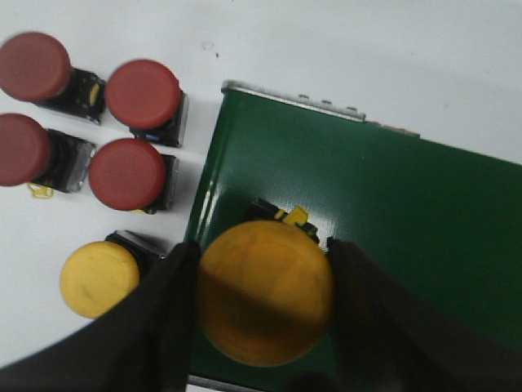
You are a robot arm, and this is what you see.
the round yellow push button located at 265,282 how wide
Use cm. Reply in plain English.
To fit around the round yellow push button located at 265,282, the fingers should spread 3.8 centimeters.
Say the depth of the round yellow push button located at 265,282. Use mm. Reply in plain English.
Looking through the camera, the round yellow push button located at 265,282 is about 109 millimeters away.
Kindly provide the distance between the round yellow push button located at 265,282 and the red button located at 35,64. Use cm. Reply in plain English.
The vector from the round yellow push button located at 265,282 to the red button located at 35,64 has a length of 17.6 centimeters.
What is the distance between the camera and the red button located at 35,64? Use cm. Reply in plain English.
The range from the camera to the red button located at 35,64 is 20.8 centimeters.
